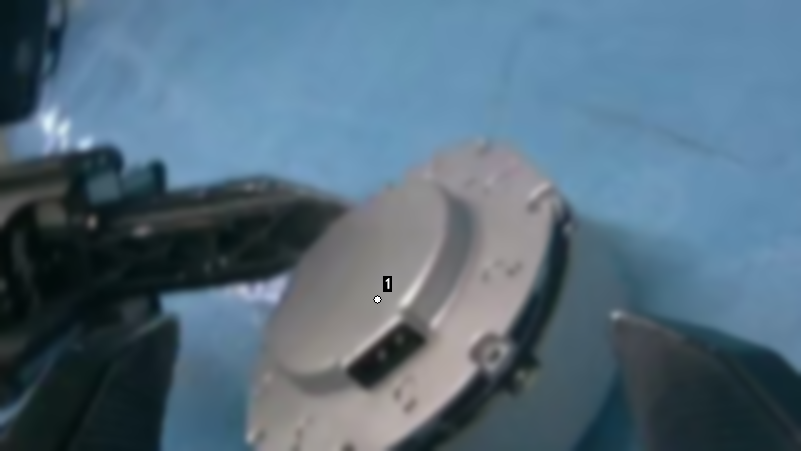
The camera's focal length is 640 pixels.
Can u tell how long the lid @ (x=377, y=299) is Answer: I make the lid @ (x=377, y=299) about 90 mm.
